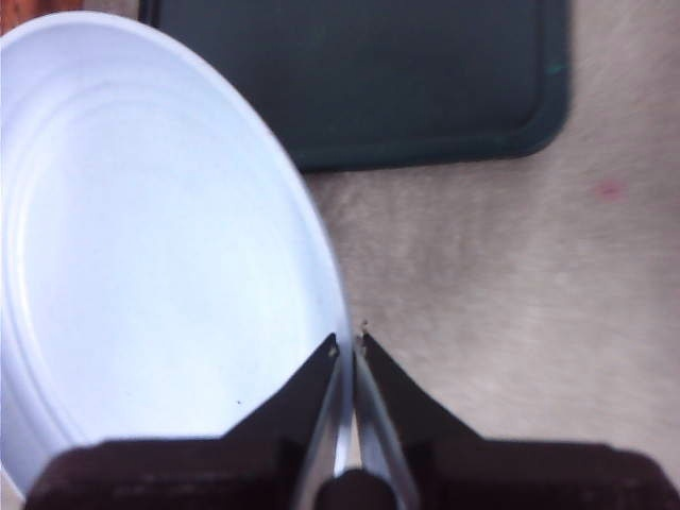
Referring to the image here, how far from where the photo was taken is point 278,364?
0.519 ft

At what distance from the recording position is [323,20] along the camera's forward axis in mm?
278

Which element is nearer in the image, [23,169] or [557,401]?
[23,169]

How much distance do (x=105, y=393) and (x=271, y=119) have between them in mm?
172

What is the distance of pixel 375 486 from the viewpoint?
0.069 metres

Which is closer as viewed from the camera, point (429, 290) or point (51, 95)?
point (51, 95)

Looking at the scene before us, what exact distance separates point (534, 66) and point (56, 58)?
0.661 ft

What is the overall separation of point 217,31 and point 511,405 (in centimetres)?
27.8

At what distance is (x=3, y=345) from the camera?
0.656 feet

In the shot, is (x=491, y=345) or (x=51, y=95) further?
(x=491, y=345)

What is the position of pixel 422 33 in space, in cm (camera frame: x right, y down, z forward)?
(3.9, -11.7, 25.5)

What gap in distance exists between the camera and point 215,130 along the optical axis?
14.8 cm

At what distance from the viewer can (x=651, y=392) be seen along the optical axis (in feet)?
0.673

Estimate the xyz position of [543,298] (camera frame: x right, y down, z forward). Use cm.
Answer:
(9.1, 2.1, 22.5)

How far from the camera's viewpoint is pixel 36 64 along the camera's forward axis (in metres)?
0.157

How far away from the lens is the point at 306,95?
277 mm

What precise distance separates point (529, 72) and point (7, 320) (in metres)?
0.259
